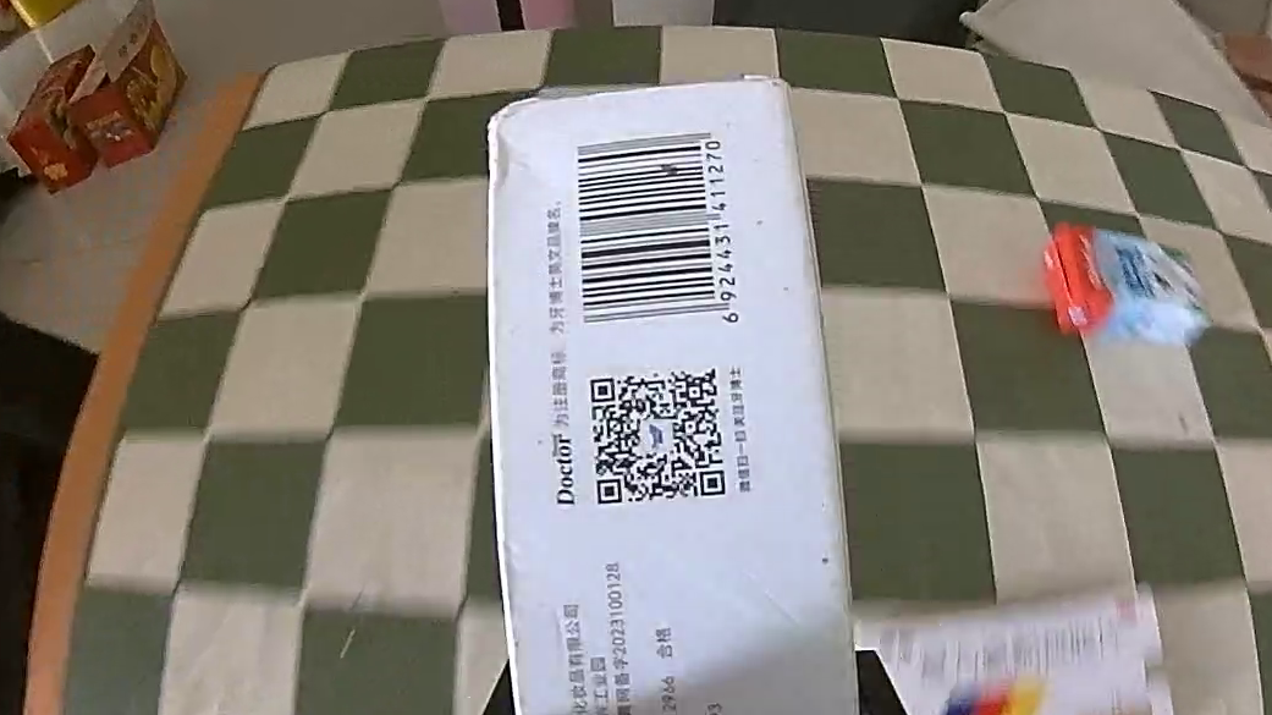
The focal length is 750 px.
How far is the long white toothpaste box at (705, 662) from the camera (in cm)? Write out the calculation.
Real span ≈ 4.6 cm
Edge pixels: (514, 678), (852, 650)
Span in pixels = √((852 - 514)² + (678 - 650)²) = 339 px
Depth = focal length × real span / span in pixels = 750 × 4.6 / 339 = 10.2 cm
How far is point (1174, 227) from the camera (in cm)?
41.3
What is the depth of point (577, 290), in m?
0.104
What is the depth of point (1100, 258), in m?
0.365
